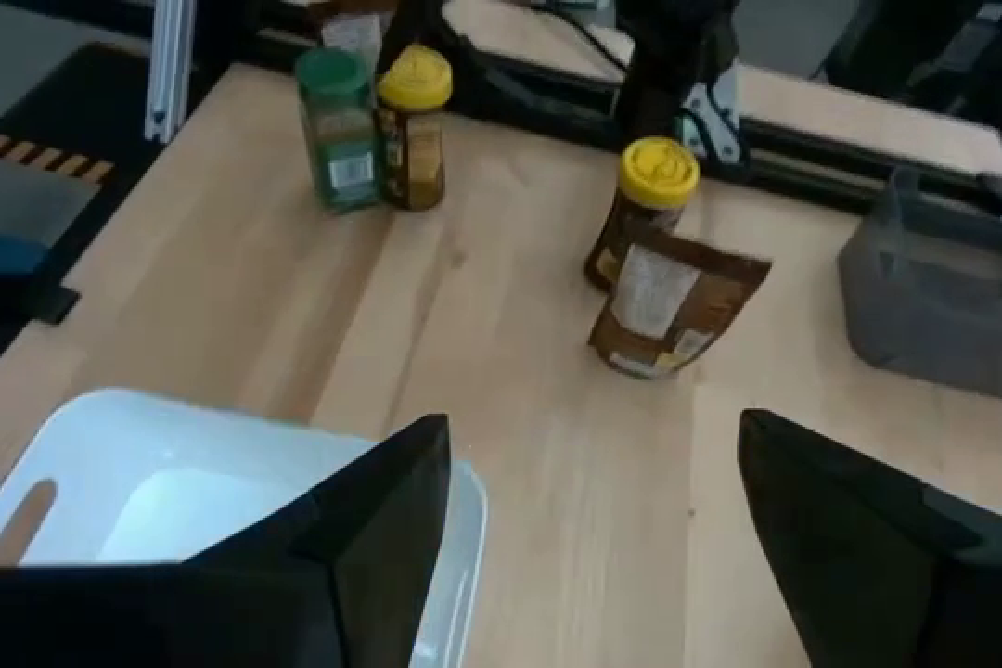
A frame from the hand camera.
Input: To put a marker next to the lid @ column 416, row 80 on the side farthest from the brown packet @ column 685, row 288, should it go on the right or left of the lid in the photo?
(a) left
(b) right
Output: (a)
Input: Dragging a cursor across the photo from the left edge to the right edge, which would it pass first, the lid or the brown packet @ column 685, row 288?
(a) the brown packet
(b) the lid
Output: (b)
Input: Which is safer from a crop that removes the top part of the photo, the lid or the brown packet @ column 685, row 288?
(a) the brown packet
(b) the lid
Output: (a)
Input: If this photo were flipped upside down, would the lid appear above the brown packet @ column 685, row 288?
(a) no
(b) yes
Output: (a)
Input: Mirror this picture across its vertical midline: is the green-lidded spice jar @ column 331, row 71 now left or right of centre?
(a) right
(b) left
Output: (a)
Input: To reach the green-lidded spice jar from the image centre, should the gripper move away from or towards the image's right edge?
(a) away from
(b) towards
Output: (a)
